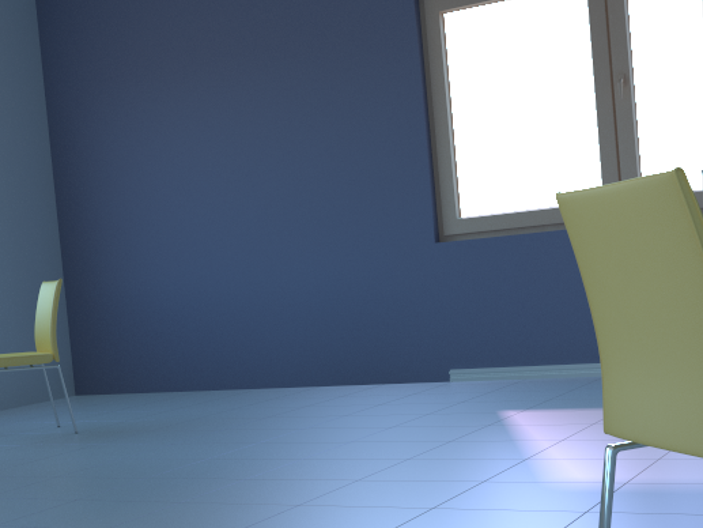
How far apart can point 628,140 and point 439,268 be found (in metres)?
1.11

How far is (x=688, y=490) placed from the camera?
3.01m

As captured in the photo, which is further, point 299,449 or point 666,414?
point 299,449

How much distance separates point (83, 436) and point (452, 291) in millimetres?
2054

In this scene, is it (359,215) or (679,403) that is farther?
(359,215)

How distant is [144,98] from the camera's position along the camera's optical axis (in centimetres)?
702

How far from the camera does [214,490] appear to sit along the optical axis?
11.6 feet

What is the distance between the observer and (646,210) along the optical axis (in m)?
1.57

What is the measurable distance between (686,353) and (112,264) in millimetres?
5895

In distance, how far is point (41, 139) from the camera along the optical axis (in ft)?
23.9

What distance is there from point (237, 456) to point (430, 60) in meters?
2.78

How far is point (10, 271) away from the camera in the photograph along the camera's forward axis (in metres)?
6.94

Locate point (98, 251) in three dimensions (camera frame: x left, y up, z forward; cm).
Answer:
(153, 8, 722)

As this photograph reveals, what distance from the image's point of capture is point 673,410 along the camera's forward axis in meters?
1.62

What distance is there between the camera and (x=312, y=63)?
6512mm

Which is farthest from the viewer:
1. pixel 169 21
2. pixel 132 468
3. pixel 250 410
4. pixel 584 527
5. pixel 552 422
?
pixel 169 21

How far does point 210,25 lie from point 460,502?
4.33m

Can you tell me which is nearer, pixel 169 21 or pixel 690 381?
pixel 690 381

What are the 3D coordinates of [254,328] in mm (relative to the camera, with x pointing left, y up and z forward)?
(542, -362, 6739)

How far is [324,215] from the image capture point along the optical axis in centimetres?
651

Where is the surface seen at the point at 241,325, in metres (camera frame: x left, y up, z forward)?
(0.62, -0.35, 6.78)

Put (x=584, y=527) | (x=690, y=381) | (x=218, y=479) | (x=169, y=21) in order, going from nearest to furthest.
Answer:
(x=690, y=381), (x=584, y=527), (x=218, y=479), (x=169, y=21)

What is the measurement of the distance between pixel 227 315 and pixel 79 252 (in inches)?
44.5
